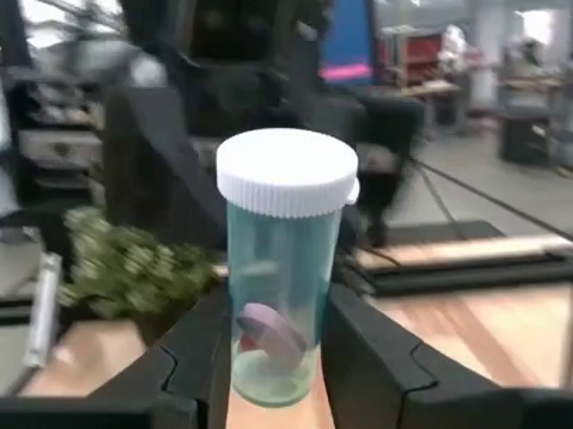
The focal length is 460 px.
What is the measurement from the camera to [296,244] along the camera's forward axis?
0.083 meters

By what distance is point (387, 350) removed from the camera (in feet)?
0.243

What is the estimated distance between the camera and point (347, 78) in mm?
849

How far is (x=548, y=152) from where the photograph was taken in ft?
15.675

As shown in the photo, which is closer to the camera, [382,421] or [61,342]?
[382,421]

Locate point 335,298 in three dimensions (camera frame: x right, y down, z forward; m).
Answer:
(0.010, 0.018, 0.099)

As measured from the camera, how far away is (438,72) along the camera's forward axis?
5149 mm

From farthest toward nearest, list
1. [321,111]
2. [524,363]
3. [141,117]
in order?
[524,363]
[321,111]
[141,117]

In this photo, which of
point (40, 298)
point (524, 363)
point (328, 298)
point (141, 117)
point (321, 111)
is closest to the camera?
point (328, 298)

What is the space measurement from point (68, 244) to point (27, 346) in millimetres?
150

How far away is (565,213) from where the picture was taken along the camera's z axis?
3.489m

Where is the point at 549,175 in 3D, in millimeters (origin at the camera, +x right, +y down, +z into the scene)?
(2376, -356, 4494)

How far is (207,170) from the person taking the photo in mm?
165

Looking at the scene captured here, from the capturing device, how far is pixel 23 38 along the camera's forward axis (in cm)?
53.3

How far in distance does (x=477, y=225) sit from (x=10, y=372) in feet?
10.687

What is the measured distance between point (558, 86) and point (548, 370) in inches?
205.09

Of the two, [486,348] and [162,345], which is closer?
[162,345]

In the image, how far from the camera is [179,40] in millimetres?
200

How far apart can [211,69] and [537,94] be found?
5.556 metres

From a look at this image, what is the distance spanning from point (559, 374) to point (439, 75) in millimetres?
5143

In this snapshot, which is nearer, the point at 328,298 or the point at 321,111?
the point at 328,298

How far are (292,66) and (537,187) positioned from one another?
4444 mm

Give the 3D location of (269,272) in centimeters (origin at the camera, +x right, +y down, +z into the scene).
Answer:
(-0.3, 1.1, 8.7)
